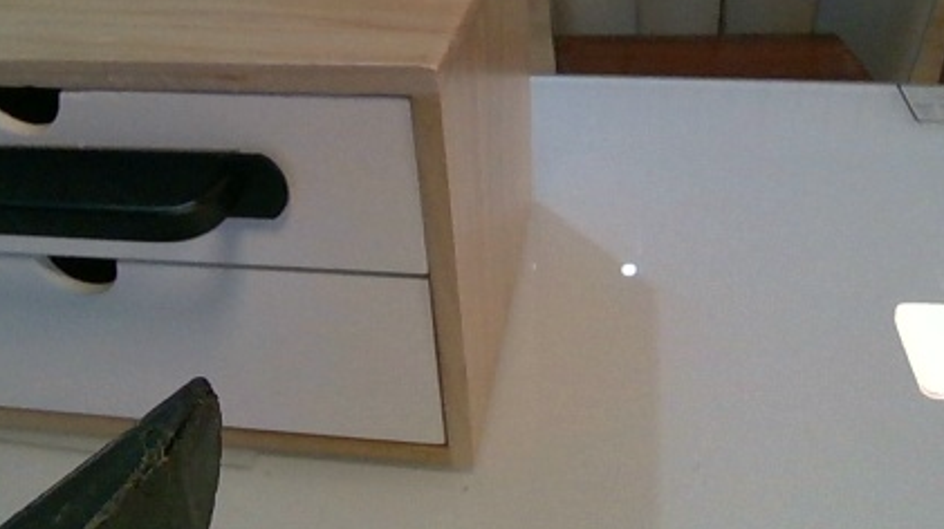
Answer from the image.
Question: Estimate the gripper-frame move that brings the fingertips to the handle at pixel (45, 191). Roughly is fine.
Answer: 19 cm left, then 9 cm down, then 23 cm forward.

